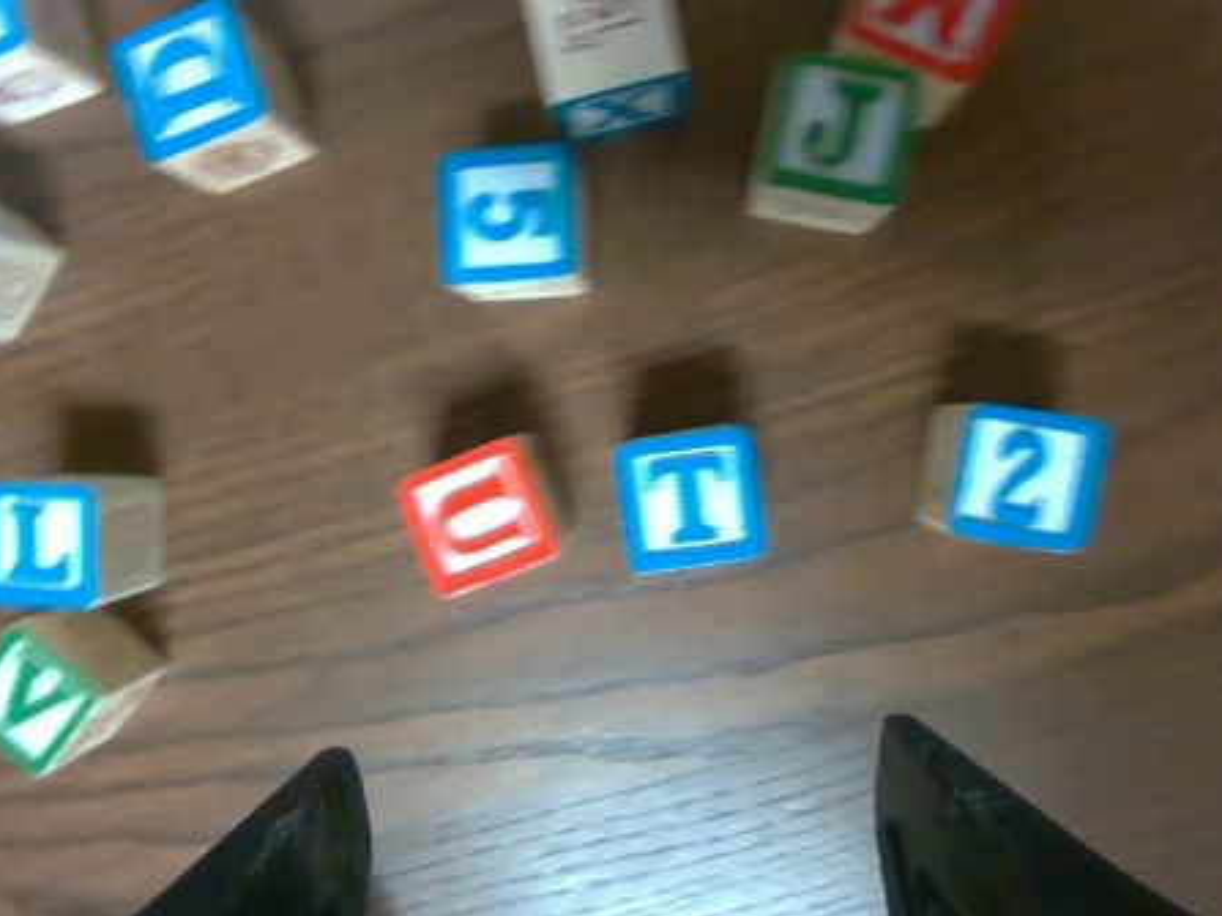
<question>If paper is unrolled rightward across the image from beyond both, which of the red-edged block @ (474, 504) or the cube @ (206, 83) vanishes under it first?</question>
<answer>the cube</answer>
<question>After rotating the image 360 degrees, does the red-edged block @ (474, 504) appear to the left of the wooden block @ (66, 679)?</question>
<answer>no</answer>
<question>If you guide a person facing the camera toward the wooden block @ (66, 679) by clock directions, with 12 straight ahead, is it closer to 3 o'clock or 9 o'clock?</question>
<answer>3 o'clock</answer>
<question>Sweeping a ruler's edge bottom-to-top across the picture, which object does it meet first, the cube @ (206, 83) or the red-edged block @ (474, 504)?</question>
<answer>the red-edged block</answer>
